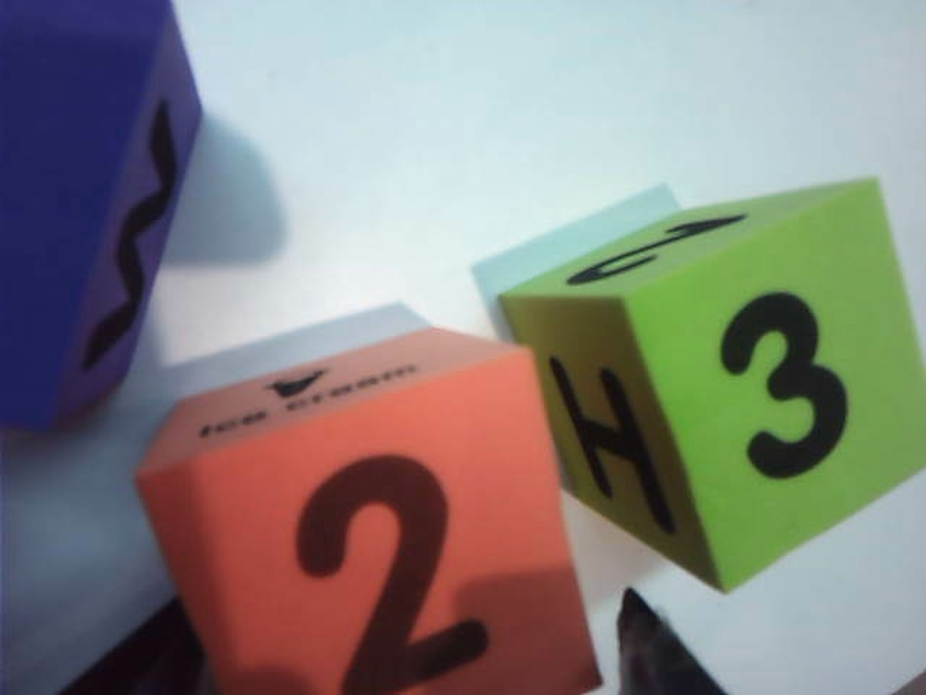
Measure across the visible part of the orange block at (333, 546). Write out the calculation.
True span ~ 4.8 cm
Edge pixels: (174, 579), (558, 500)
Span in pixels = sqrt((558 - 174)**2 + (579 - 500)**2) = 392 px
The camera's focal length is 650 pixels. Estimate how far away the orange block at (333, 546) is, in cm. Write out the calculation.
Distance from the camera = focal length * true span / span in pixels = 650 * 4.8 / 392 = 8.0 cm
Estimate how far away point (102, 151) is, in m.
0.069
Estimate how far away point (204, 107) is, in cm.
11.6
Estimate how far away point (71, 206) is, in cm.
6.8
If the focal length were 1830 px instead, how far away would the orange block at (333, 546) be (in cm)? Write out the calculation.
Distance from the camera = focal length * true span / span in pixels = 1830 * 4.8 / 392 = 22.4 cm
